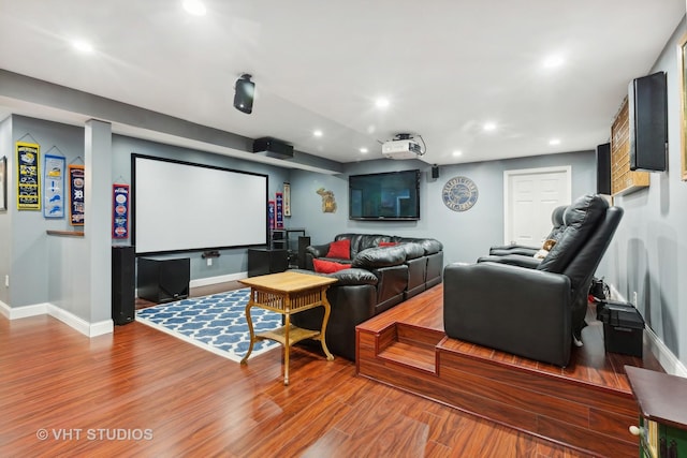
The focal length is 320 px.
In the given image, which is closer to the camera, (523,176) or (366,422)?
(366,422)

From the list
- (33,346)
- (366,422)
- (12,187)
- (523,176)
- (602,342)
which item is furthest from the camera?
(523,176)

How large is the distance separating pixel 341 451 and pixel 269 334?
1172mm

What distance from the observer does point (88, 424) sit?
1.94 m

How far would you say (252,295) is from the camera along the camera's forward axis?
262 centimetres

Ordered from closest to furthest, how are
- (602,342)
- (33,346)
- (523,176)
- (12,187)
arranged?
(602,342) → (33,346) → (12,187) → (523,176)

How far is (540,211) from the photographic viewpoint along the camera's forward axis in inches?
212

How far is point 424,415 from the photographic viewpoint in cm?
208

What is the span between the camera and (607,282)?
184 inches

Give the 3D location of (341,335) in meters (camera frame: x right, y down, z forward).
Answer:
(-0.01, 0.96, 2.87)

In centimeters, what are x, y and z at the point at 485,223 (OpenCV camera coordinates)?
(257, -10, 576)

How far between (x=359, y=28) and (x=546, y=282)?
6.48 feet

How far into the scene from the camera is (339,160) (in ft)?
22.5

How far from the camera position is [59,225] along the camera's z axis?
4180 mm

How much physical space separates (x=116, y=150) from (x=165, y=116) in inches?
56.4

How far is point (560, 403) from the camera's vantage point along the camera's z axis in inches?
72.9

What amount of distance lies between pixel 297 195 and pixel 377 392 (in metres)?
5.94

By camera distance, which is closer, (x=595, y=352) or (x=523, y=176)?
(x=595, y=352)

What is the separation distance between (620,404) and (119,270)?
457 centimetres

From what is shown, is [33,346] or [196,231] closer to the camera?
[33,346]

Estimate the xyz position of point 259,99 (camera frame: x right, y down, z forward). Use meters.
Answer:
(-0.86, -1.33, 3.27)

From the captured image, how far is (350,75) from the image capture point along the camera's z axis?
2.65m

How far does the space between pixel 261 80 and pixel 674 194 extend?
10.1ft
